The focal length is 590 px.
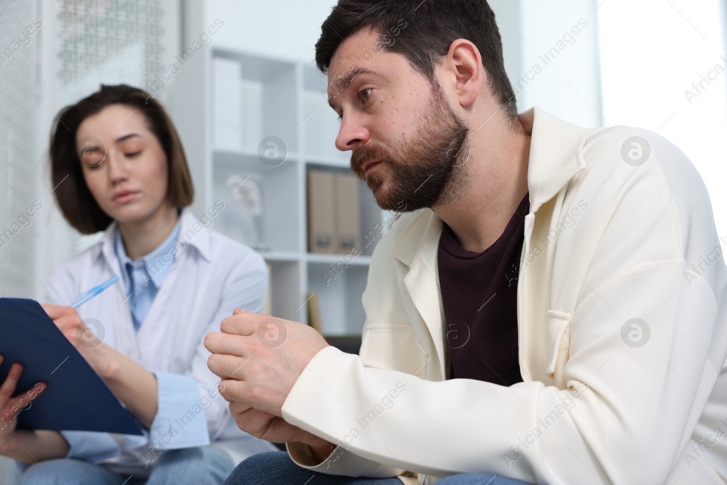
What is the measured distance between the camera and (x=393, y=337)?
1.05 meters

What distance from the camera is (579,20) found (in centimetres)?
259

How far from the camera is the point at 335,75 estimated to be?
99 centimetres

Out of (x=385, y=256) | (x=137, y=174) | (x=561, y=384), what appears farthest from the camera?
(x=137, y=174)

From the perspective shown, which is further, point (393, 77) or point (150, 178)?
point (150, 178)

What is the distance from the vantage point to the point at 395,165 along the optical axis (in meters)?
0.94

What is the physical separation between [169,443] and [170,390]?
12 centimetres

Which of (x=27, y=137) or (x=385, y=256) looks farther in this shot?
(x=27, y=137)

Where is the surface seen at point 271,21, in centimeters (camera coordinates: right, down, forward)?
(-46, -110, 293)

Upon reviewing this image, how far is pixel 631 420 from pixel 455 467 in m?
0.18

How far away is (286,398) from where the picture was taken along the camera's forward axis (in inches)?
27.4

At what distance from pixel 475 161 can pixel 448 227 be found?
5.9 inches

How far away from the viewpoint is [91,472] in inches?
45.8

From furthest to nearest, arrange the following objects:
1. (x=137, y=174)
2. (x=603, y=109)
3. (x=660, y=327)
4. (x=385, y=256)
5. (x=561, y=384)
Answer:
1. (x=603, y=109)
2. (x=137, y=174)
3. (x=385, y=256)
4. (x=561, y=384)
5. (x=660, y=327)

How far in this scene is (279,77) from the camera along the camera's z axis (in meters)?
2.79

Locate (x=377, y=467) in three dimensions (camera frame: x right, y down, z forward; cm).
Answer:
(2, 32, 85)

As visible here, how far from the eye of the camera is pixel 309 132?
298 cm

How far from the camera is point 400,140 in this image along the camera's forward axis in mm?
931

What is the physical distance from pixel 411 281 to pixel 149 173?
0.88 m

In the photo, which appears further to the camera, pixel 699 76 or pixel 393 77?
pixel 699 76

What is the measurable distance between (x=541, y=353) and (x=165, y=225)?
3.74 ft

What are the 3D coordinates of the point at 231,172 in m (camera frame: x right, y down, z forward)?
(-0.63, -0.33, 2.80)

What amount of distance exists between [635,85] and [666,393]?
205 centimetres
